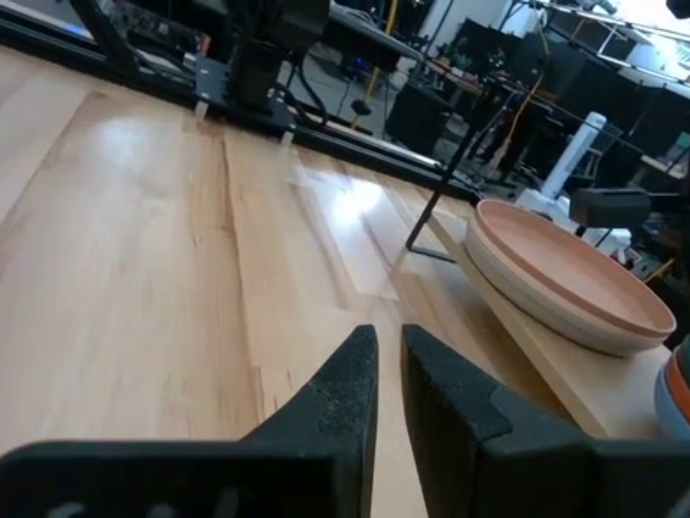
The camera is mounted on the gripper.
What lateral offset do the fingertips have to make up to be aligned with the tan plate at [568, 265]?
right: 0.201 meters
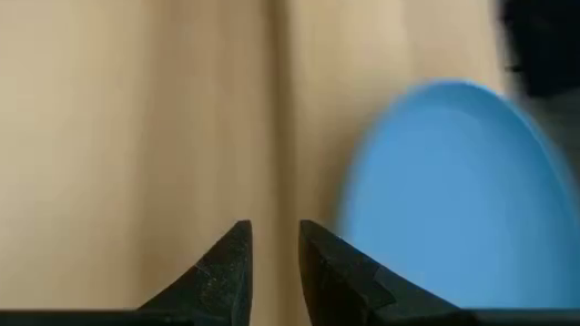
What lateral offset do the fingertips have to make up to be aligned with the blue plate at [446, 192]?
right: 0.105 meters
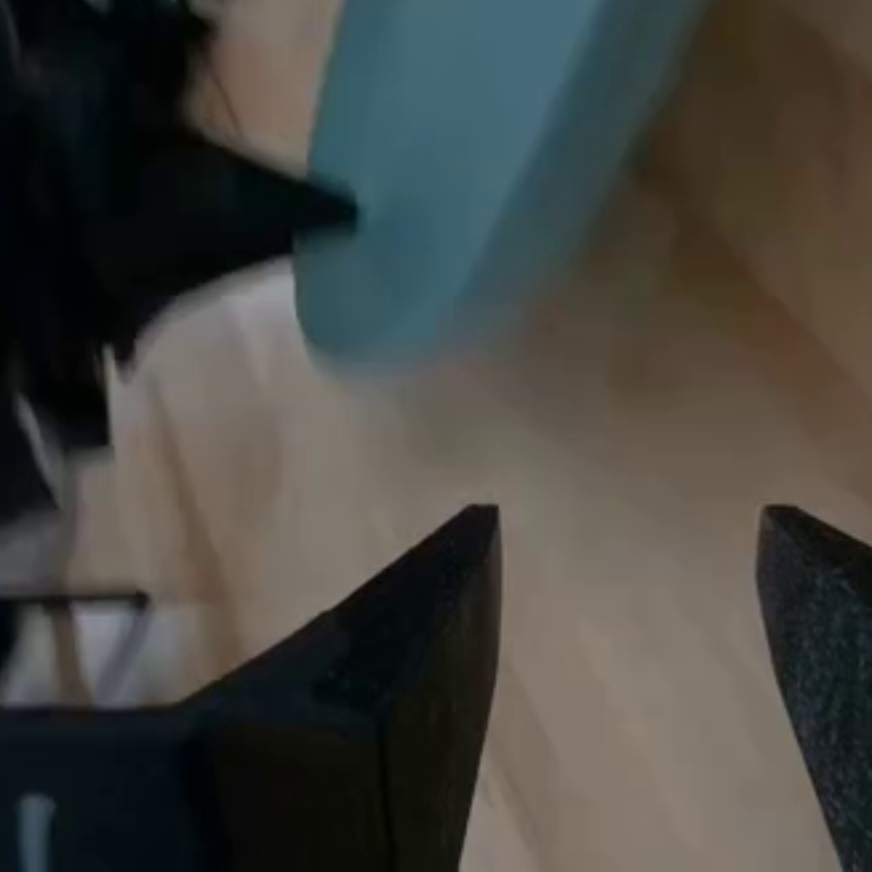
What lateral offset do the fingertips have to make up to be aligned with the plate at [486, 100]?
left: 0.033 meters
